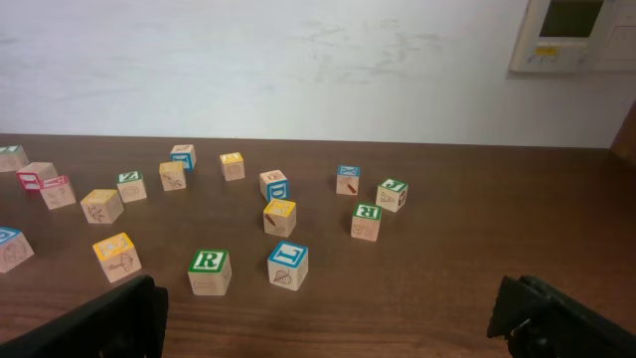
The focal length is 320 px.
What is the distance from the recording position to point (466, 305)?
1.006 ft

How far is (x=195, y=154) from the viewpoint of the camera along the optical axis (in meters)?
0.578

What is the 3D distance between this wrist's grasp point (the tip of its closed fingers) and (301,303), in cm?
22.6

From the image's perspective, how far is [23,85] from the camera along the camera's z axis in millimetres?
595

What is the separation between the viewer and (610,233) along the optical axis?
0.410 meters

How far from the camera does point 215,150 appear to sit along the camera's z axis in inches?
23.45

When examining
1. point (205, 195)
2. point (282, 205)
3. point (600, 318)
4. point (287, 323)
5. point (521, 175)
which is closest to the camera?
point (600, 318)

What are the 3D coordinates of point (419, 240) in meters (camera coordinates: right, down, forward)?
(0.126, 0.075, 0.389)

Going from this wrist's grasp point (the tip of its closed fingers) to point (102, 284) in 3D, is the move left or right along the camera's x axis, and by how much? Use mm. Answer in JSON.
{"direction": "left", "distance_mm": 212}

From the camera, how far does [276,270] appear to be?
31.1 cm

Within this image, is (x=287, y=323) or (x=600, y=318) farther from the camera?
(x=287, y=323)

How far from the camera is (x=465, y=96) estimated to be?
1.974 feet

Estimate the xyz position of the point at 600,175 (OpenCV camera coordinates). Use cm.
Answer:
(49.2, -0.4, 55.0)

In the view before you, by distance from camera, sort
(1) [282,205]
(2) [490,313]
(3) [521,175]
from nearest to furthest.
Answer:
(2) [490,313]
(1) [282,205]
(3) [521,175]

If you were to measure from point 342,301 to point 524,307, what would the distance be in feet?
0.818

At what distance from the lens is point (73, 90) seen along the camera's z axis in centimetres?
59.9

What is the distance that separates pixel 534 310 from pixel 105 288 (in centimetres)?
36.0

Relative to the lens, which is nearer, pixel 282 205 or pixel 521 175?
pixel 282 205

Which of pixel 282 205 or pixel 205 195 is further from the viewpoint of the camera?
pixel 205 195

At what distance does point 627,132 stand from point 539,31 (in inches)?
11.31

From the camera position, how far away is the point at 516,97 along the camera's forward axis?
602 mm

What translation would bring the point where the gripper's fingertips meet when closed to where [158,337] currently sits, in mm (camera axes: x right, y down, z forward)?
(-41, 7, -11)

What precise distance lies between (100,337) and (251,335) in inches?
9.24

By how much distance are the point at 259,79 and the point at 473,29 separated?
380 millimetres

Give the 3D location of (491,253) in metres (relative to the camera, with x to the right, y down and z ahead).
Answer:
(0.205, 0.087, 0.373)

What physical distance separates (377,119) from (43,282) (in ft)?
1.778

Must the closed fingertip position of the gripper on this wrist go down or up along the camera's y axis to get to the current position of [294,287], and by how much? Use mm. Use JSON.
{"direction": "down", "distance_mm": 73}
